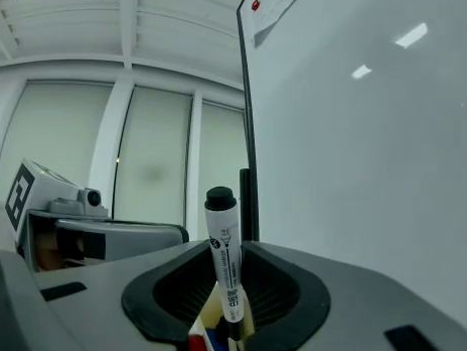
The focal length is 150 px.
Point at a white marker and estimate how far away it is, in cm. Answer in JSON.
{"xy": [221, 212], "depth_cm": 7.8}
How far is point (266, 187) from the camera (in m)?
0.188
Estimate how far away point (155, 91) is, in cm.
167.7
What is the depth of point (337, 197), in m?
0.103
